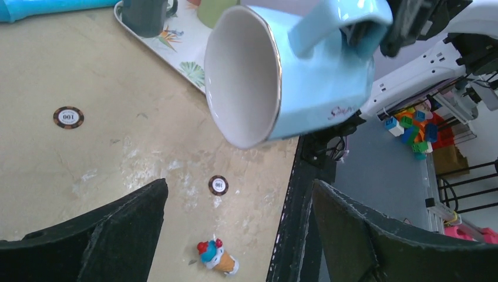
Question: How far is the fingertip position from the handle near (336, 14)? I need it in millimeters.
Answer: 99 millimeters

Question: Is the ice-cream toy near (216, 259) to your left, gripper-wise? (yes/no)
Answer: yes

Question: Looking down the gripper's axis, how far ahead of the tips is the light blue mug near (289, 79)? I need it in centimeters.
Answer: 2.7 centimeters

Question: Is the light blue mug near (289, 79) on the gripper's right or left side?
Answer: right

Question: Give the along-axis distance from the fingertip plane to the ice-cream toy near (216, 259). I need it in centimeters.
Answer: 4.3 centimeters

